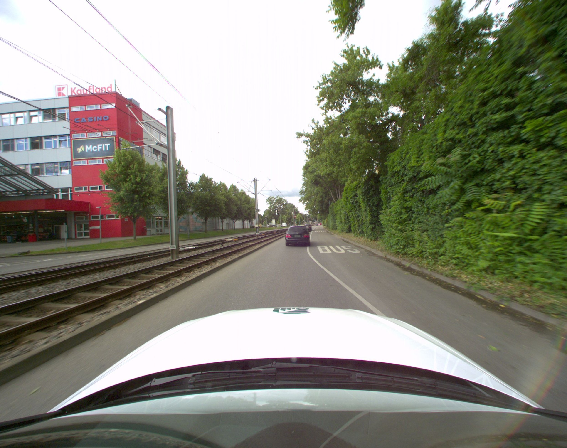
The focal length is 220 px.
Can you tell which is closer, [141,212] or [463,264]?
[463,264]

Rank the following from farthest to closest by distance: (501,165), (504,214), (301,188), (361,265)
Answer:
1. (301,188)
2. (361,265)
3. (501,165)
4. (504,214)

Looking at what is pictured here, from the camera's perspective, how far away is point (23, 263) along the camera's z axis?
14.5 m

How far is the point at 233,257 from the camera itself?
997 cm

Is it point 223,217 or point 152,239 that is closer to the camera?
point 152,239

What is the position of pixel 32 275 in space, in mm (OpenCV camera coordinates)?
(-8490, 1718, 7643)

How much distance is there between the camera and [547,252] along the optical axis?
3.63m

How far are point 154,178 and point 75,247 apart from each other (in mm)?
10720

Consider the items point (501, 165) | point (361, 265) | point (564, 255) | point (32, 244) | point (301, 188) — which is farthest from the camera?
point (301, 188)

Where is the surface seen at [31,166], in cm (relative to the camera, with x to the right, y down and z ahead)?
(-4040, -909, 3624)

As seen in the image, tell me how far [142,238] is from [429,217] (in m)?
34.8

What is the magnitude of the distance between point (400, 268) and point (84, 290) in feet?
29.3

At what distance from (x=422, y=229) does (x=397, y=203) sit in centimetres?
152

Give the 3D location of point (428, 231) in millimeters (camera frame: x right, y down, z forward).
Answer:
(4736, 240, 7067)

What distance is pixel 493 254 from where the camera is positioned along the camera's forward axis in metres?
4.55

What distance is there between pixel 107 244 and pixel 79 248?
142 inches

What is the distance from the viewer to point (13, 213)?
32.6 metres

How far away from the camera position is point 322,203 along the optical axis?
45306mm

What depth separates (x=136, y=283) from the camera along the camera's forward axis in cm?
631

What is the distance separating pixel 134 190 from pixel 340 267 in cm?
2870

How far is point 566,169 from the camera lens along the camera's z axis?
339 cm

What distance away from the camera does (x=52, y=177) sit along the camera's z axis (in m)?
35.6

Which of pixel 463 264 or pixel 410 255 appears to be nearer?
pixel 463 264
